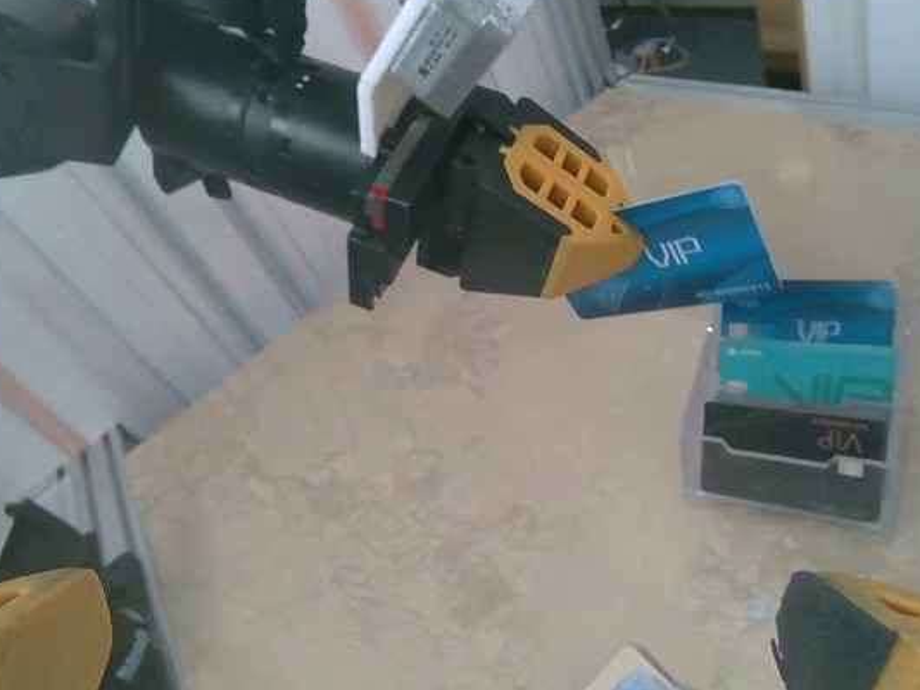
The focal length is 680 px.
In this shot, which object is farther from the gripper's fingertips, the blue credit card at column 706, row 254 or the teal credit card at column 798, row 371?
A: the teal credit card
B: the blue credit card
A: the teal credit card

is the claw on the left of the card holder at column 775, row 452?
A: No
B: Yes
B: Yes

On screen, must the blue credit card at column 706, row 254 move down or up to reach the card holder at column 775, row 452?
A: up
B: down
B: down

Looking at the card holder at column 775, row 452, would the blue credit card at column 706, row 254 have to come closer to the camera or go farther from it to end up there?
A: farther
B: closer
A: farther

